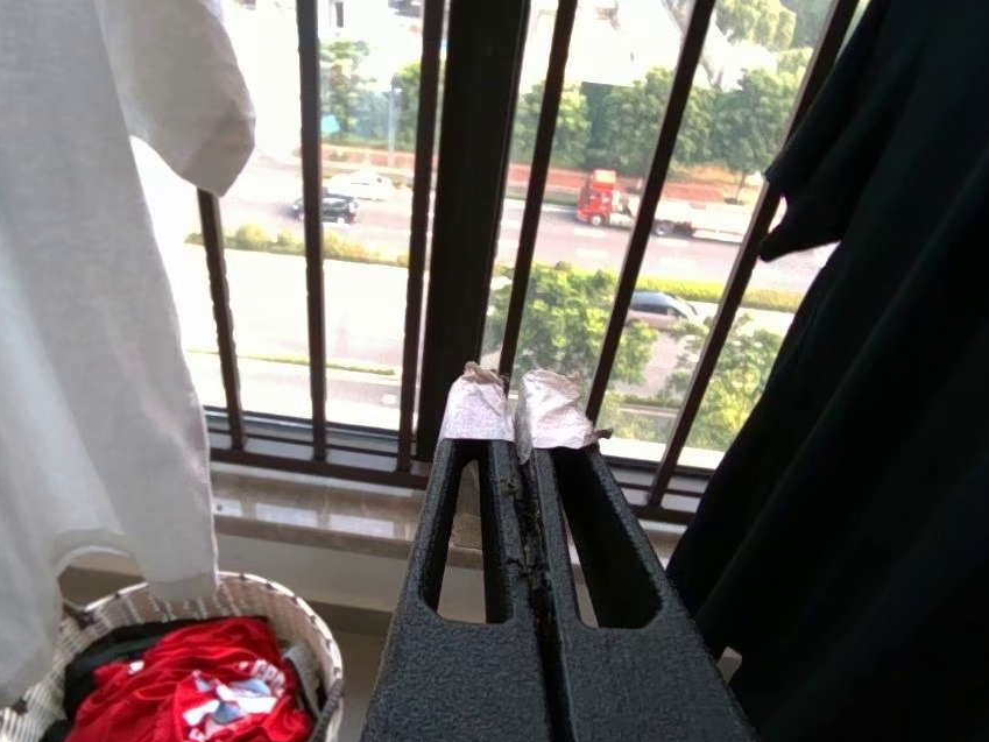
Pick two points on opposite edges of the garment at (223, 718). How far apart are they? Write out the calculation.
Physical size ≈ 26.0 cm
Endpoints: (76, 718), (311, 718)
Size in pixels = 311 - 76 = 235 px
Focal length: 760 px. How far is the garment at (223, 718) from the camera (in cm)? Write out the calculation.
Depth = focal length × physical size / size in pixels = 760 × 26.0 / 235 = 84.1 cm
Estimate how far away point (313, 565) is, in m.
1.22
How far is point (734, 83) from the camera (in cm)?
71.7
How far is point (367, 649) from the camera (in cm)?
132.7
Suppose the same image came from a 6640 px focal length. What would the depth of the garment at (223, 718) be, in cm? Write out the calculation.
Depth = focal length × physical size / size in pixels = 6640 × 26.0 / 235 = 734.6 cm
